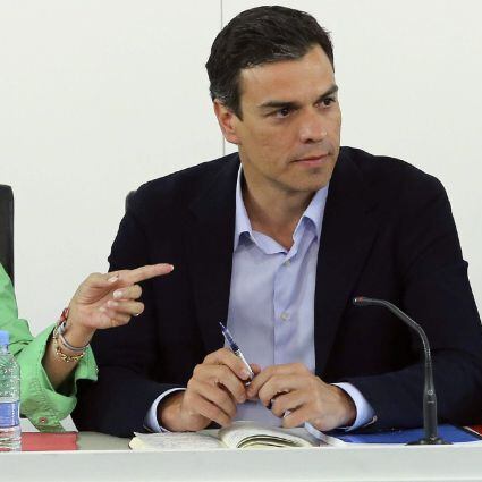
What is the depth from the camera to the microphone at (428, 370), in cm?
303.6
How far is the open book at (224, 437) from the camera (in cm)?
308.9
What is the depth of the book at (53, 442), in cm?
313.0
